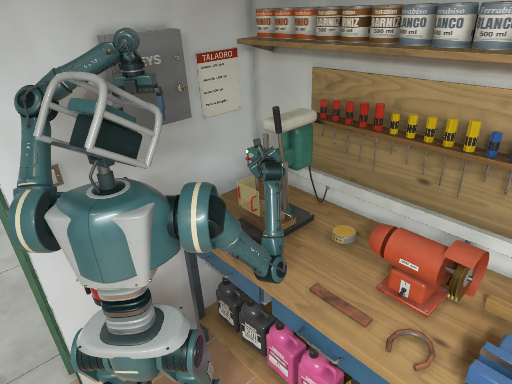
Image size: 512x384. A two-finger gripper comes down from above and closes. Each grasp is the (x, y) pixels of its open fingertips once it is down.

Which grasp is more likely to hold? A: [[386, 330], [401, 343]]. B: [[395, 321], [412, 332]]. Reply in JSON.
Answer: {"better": "A", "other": "finger_hits_object"}

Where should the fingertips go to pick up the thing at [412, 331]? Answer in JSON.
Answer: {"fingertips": [[423, 350], [440, 356]]}

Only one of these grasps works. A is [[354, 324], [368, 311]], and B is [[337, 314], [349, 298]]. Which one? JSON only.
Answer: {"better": "B", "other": "slips"}

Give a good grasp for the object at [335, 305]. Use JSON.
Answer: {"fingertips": [[335, 310], [348, 300]]}

